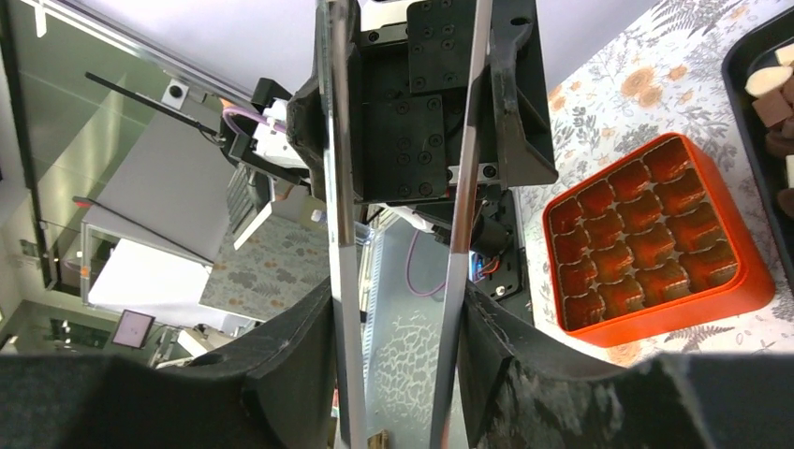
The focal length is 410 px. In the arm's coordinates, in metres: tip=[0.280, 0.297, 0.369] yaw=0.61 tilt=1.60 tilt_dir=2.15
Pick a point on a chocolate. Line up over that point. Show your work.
Chocolate: pixel (772, 109)
Where the gripper would land: right of the picture
Error right in the picture ≈ 0.132 m, ignoring height (the point only appears left of the landing spot because of the viewpoint)
Error up in the picture ≈ 0.255 m
Picture right, in the arm's axes = (cos(yaw), sin(yaw)) = (cos(0.61), sin(0.61)) = (0.820, 0.573)
Picture up, in the arm's axes = (-sin(yaw), cos(yaw)) = (-0.573, 0.820)
Move = error right × picture right + error up × picture up = 0.132 × (0.820, 0.573) + 0.255 × (-0.573, 0.820) = (-0.038, 0.285) m
New position = tip + move = (0.280, 0.297) + (-0.038, 0.285) = (0.242, 0.582) m
Distance to move = √((-0.038)² + 0.285²) = 0.288 m
Lined up before moving (within 0.02 m)? 0.288 ≥ 0.02, so no
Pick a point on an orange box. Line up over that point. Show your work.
Orange box: pixel (660, 226)
Where the gripper would land: right of the picture
Error right in the picture ≈ 0.003 m
Error up in the picture ≈ 0.189 m
Picture right, in the arm's axes = (cos(yaw), sin(yaw)) = (cos(0.61), sin(0.61)) = (0.820, 0.573)
Picture up, in the arm's axes = (-sin(yaw), cos(yaw)) = (-0.573, 0.820)
Move = error right × picture right + error up × picture up = 0.003 × (0.820, 0.573) + 0.189 × (-0.573, 0.820) = (-0.106, 0.157) m
New position = tip + move = (0.280, 0.297) + (-0.106, 0.157) = (0.174, 0.454) m
Distance to move = √((-0.106)² + 0.157²) = 0.189 m
Lined up before moving (within 0.02 m)? 0.189 ≥ 0.02, so no
